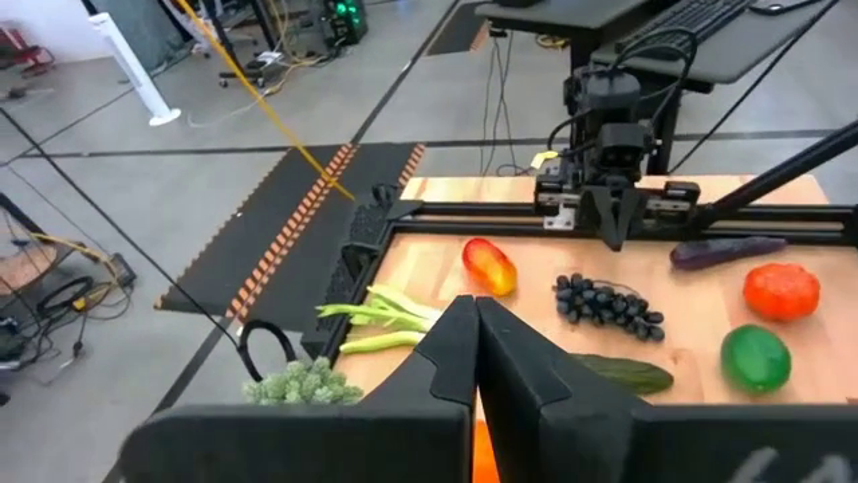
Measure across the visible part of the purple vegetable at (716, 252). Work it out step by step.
Real size: about 16.5 cm
Edges: (670, 257), (784, 247)
Size in the image = sqrt((784 - 670)^2 + (257 - 247)^2) = 114 px
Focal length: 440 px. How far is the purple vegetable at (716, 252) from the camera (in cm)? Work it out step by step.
Depth = focal length * real size / size in the image = 440 * 16.5 / 114 = 63.7 cm
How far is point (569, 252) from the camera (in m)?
0.725
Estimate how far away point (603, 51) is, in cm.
112.5
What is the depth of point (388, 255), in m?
0.805
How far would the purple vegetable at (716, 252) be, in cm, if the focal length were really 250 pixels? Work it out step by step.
Depth = focal length * real size / size in the image = 250 * 16.5 / 114 = 36.2 cm
